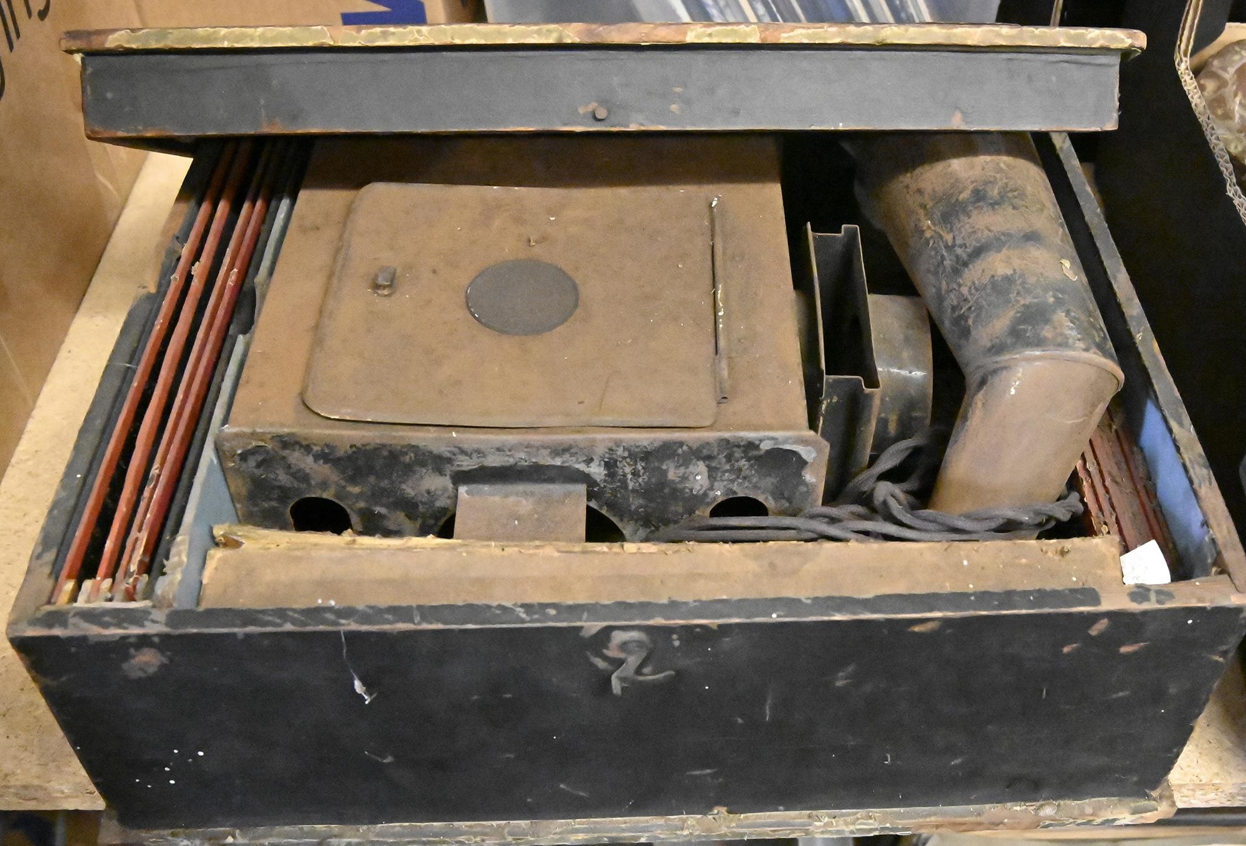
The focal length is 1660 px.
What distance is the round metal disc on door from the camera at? It's roughly 0.674 m from the lens.
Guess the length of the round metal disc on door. It's 0.045 m long.
